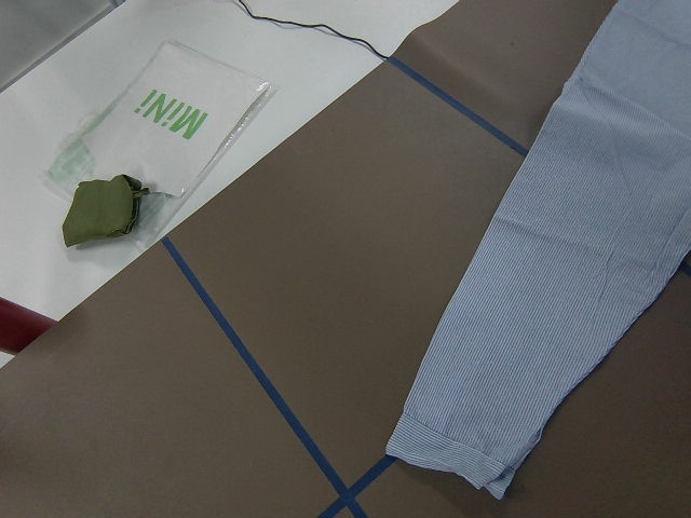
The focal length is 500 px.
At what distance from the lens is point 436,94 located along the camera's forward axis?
661mm

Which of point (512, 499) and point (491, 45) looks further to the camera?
point (491, 45)

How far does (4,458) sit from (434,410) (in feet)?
1.636

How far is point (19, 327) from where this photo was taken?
638mm

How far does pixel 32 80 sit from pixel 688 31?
1.164m

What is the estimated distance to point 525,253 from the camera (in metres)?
0.543

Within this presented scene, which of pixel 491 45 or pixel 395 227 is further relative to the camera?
pixel 491 45

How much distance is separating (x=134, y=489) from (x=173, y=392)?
4.13 inches

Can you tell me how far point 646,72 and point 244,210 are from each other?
0.522 m

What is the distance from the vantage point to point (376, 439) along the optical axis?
498 millimetres

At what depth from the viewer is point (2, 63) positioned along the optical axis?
1.033 meters

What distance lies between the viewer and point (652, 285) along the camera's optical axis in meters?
0.499

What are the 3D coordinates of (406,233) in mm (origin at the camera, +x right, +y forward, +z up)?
(70, 586, 33)

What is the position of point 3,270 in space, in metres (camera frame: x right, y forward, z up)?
(-0.571, 0.835, -0.014)

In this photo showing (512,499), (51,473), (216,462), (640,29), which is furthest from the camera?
(640,29)

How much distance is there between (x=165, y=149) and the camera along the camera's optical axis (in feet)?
2.862

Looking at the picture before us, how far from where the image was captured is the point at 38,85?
1034mm

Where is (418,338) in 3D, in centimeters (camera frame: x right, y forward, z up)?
(7.7, 53.1, -8.1)

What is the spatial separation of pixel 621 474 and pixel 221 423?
0.389 meters

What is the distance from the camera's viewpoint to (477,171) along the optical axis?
59.9cm

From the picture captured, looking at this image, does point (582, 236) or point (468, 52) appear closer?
point (582, 236)

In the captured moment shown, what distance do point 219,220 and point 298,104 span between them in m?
0.303

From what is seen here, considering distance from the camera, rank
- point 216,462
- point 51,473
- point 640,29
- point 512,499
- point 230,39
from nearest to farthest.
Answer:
1. point 512,499
2. point 216,462
3. point 51,473
4. point 640,29
5. point 230,39
